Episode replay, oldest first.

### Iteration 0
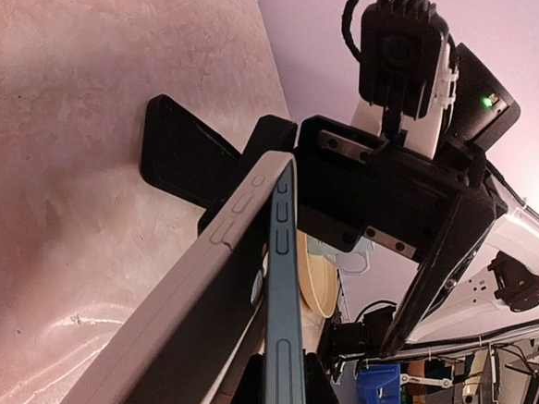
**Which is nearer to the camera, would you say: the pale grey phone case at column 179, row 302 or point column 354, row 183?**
The pale grey phone case at column 179, row 302


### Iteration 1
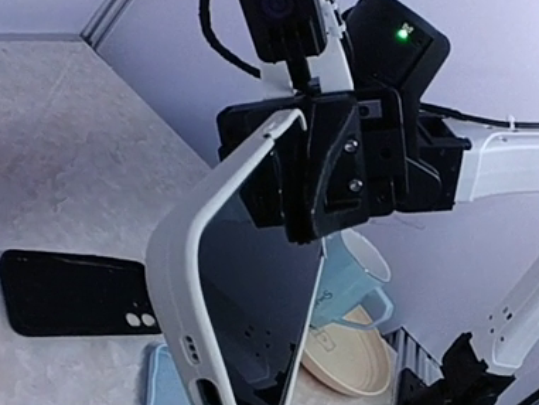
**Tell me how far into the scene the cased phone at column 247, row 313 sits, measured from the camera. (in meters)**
0.119 m

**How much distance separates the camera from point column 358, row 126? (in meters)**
0.241 m


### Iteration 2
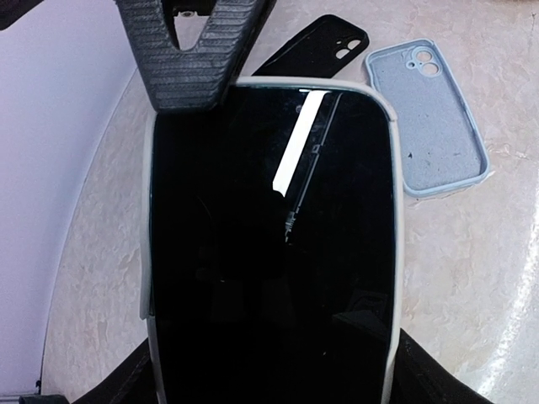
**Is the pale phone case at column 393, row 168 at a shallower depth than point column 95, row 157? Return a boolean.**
True

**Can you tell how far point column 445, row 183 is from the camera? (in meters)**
0.205 m

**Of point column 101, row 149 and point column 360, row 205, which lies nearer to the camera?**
Point column 360, row 205

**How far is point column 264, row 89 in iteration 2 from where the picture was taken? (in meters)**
0.079 m

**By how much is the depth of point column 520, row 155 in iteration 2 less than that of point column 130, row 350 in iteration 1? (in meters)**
0.208 m


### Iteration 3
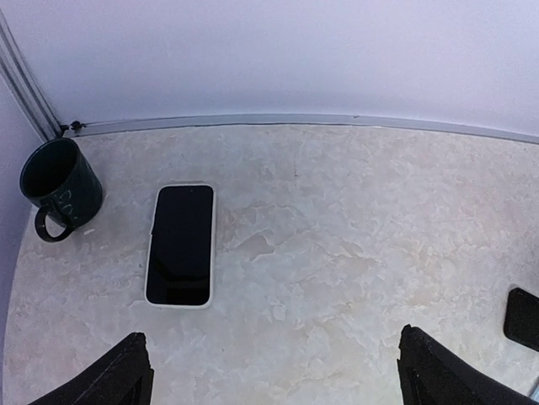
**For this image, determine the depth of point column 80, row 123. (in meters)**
0.442 m

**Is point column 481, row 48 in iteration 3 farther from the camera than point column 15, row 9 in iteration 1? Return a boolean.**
False

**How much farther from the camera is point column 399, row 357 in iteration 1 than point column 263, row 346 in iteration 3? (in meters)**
0.448 m


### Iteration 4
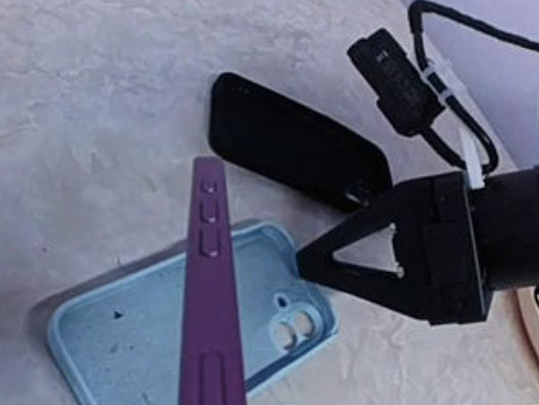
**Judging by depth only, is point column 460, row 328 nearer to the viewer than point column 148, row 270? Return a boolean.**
False

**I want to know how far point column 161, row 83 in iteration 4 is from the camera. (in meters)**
0.361 m

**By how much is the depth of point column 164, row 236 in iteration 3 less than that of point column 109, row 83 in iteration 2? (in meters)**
0.163 m

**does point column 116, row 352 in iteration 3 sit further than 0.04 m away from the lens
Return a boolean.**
True

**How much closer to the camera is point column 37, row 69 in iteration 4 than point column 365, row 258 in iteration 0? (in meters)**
0.200 m

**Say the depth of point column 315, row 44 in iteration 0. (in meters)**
0.646 m

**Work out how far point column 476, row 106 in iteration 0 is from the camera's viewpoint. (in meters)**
0.181 m

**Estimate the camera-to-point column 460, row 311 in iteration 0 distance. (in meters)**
0.449 m

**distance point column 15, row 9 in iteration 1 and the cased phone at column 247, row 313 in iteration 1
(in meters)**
0.678 m

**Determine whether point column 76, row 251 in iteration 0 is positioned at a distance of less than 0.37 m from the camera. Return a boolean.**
True

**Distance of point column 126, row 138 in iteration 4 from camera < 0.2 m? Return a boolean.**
False

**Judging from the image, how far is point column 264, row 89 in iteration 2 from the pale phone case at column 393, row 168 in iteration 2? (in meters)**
0.042 m

